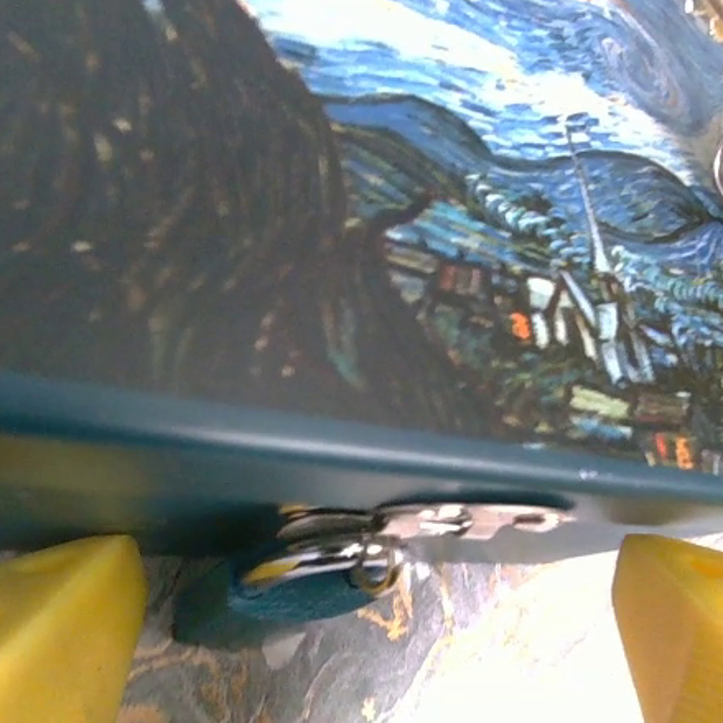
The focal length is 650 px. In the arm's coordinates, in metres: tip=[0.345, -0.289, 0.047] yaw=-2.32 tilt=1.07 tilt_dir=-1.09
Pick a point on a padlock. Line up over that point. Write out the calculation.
Padlock: at (312, 562)
Spot straight below the gripper: (377, 571)
Gap right in the picture: about -0.014 m
Gap up in the picture: about -0.002 m
Picture right, in the arm's axes = (cos(yaw), sin(yaw)) = (cos(-2.32), sin(-2.32)) = (-0.681, -0.732)
Picture up, in the arm's axes = (-sin(yaw), cos(yaw)) = (0.732, -0.681)
Move = gap right * picture right + gap up * picture up = -0.014 * (-0.681, -0.732) + (-0.002) * (0.732, -0.681) = (0.008, 0.012) m
Target = tip + move = (0.345, -0.289) + (0.008, 0.012) = (0.353, -0.277) m
Length of the move = sqrt(0.008^2 + 0.012^2) = 0.014 m
Lined up before moving (within 0.02 m)? 0.014 < 0.02, so yes
